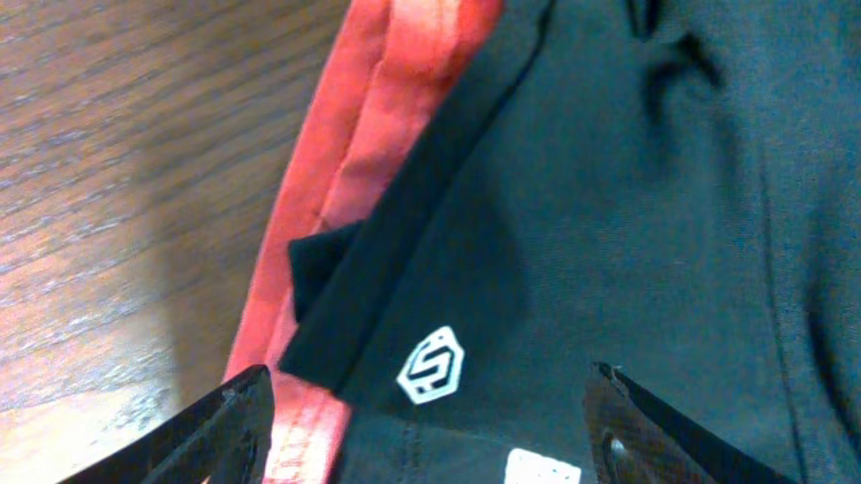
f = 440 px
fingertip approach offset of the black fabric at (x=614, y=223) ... 46 mm.
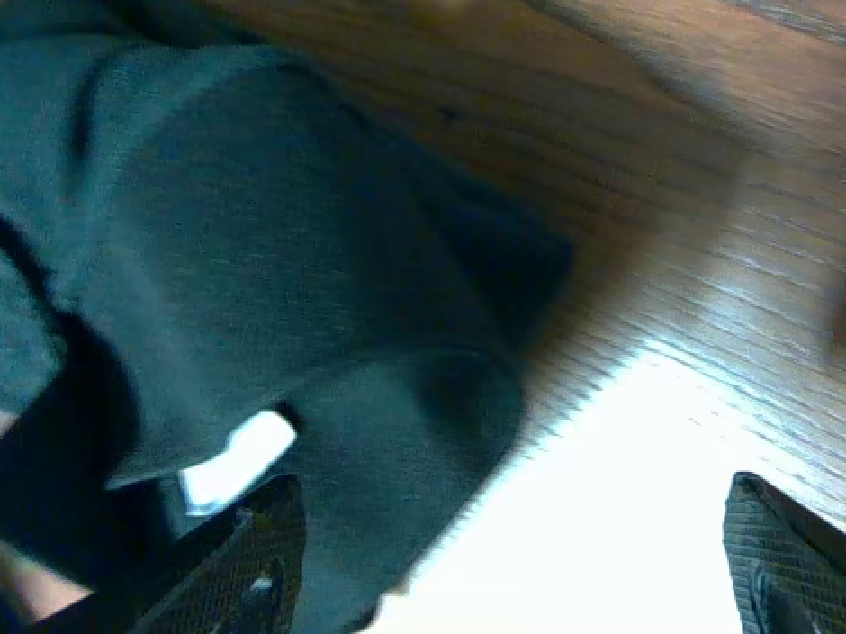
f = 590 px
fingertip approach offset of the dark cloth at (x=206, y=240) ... 34 mm.
